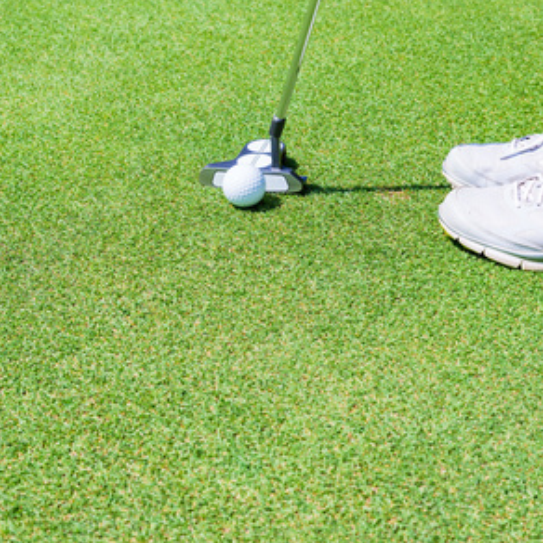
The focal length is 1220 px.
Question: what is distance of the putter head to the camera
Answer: 127.2 centimeters or so.

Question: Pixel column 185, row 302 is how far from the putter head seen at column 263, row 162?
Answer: roughly 21.9 centimeters

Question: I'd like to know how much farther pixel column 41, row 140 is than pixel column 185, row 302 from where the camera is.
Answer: I'd say 21.8 centimeters.

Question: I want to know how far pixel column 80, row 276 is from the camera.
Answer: It's roughly 114.0 centimeters from the lens.

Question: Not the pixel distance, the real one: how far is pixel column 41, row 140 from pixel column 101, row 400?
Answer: Close to 42.6 centimeters.

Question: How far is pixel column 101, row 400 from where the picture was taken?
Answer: Maybe 101.7 centimeters.

